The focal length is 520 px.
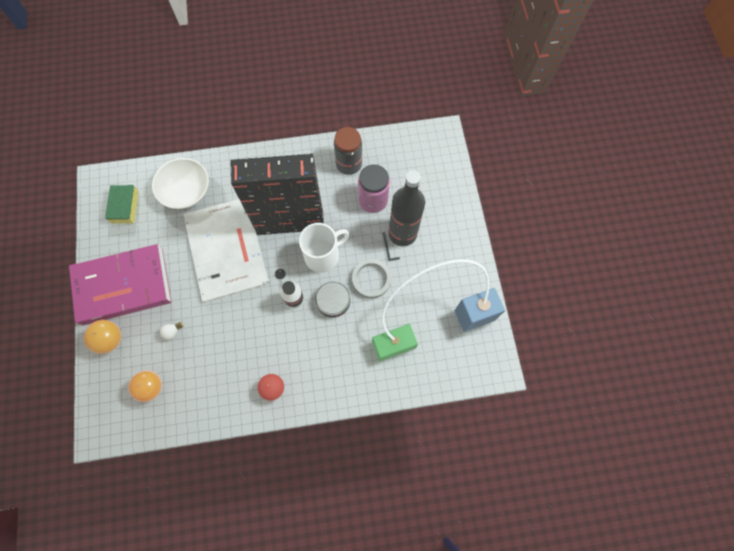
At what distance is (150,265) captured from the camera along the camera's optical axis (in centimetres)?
128.9

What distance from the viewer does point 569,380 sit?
205.9cm

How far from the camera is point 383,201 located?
1324 millimetres

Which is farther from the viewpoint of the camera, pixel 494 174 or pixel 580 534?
pixel 494 174

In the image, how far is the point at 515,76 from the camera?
8.183 ft

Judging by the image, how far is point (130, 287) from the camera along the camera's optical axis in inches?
50.07

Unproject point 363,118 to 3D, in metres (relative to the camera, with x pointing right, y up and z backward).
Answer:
(-0.015, 0.724, -2.419)

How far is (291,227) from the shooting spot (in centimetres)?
132.0

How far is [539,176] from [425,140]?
1081 mm

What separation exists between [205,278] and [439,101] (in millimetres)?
1596

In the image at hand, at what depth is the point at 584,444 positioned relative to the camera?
198.7 cm

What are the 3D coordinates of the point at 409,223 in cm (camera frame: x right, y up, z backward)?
(9.8, 11.9, -120.4)

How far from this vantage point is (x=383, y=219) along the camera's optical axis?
4.486 feet

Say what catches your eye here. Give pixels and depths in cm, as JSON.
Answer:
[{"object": "book", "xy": [119, 285], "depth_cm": 127.4}, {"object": "jar", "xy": [348, 151], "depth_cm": 129.1}, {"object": "box", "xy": [278, 192], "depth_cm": 113.6}, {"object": "bottle", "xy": [406, 211], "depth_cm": 115.6}]

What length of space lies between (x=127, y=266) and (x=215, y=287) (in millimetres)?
222

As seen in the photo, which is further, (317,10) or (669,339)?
(317,10)

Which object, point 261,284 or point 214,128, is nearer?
point 261,284

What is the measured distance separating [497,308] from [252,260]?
0.609 meters
